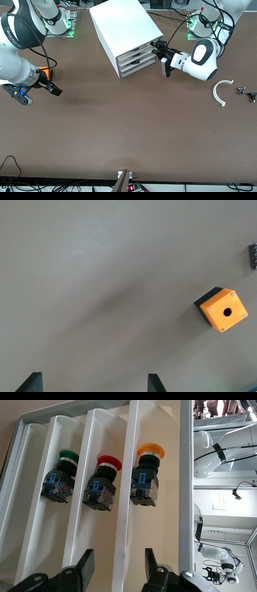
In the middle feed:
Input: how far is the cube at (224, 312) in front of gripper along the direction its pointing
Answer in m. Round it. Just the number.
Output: 0.27
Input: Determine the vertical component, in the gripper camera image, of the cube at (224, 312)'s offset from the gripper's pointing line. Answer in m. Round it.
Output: 0.03 up
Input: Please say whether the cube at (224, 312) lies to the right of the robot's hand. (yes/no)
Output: yes
